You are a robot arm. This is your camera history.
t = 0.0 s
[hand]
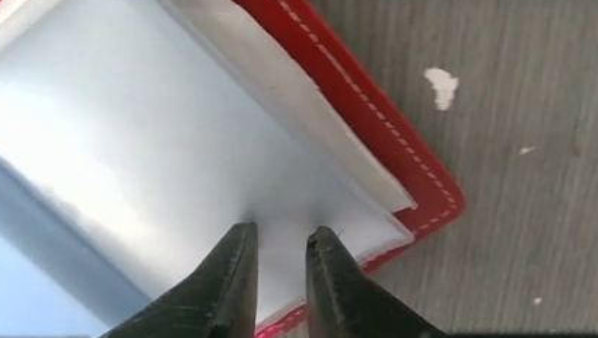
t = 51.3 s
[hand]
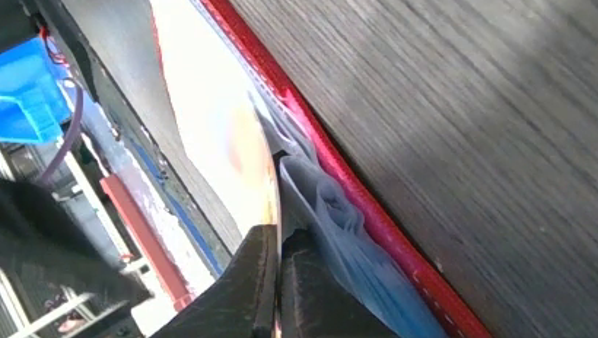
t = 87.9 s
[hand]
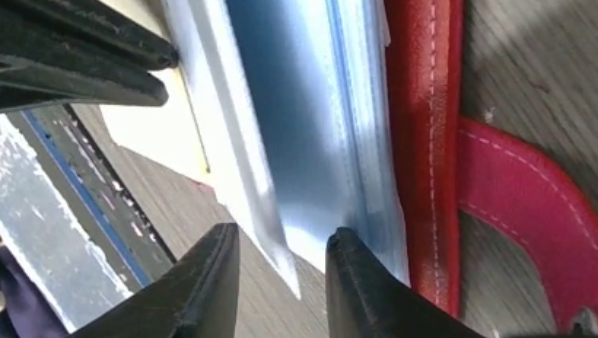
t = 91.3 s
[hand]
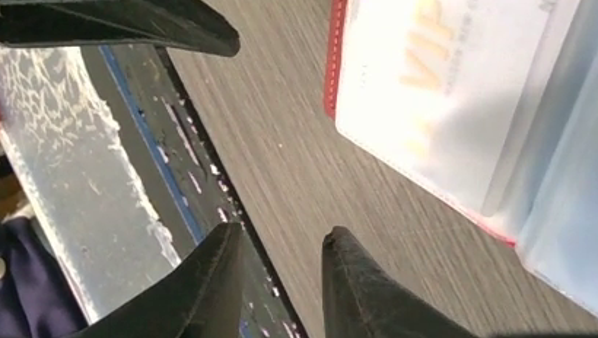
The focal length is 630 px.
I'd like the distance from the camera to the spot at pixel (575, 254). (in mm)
143 mm
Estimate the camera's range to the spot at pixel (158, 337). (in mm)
81 mm
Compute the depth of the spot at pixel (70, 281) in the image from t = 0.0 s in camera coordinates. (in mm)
144 mm
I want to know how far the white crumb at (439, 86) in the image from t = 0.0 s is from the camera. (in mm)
143 mm
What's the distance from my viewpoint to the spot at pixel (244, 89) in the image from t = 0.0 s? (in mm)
133 mm
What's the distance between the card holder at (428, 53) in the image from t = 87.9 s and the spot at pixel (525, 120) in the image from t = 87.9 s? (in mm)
20 mm
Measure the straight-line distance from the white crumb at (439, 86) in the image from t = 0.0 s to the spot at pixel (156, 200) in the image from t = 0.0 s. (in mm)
69 mm
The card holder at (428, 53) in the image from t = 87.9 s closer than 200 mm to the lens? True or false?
True
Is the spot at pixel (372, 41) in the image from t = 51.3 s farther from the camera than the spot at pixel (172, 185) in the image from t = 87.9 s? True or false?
False
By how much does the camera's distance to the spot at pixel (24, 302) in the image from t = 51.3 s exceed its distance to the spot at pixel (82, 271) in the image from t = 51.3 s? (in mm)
3638 mm
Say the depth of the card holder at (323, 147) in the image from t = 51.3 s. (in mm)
122 mm
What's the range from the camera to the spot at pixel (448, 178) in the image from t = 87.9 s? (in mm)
119 mm
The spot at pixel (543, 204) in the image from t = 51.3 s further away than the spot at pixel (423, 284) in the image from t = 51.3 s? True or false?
False
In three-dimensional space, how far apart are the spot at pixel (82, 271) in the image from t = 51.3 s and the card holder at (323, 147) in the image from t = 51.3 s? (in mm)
107 mm
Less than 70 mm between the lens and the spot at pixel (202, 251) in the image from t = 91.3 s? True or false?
False
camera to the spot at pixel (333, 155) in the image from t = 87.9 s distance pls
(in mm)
131 mm
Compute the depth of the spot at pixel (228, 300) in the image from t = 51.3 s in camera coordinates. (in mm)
95 mm
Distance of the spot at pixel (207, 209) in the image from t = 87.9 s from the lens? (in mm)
234 mm
